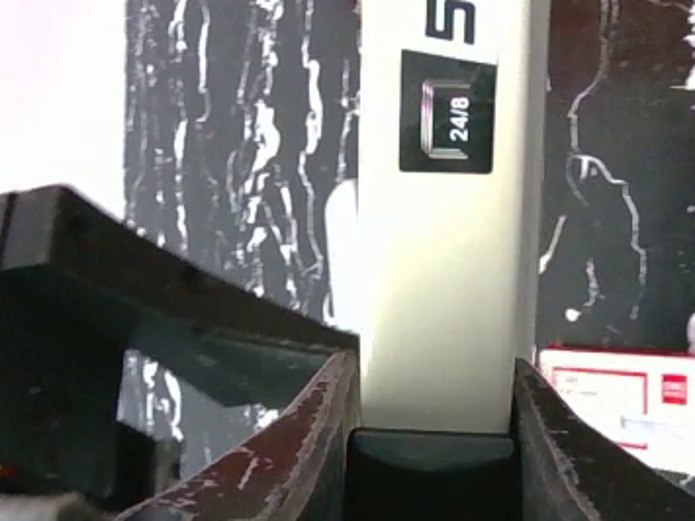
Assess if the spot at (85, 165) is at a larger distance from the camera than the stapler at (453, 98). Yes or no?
yes
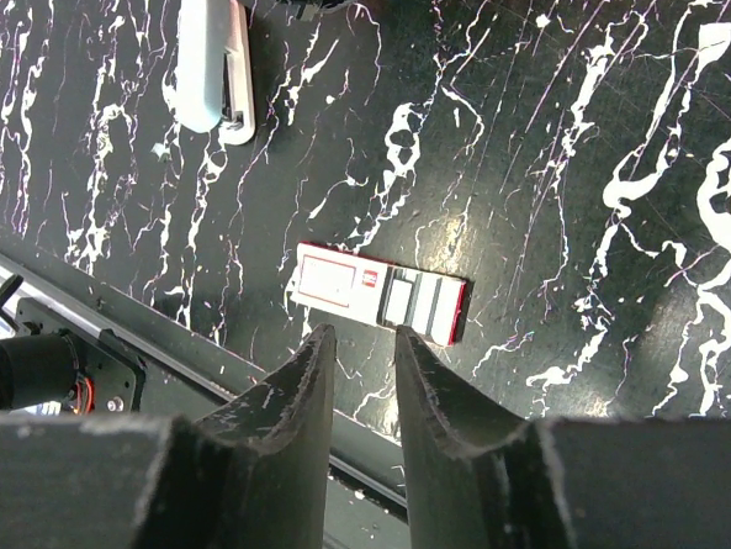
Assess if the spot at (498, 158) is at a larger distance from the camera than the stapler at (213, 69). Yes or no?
no
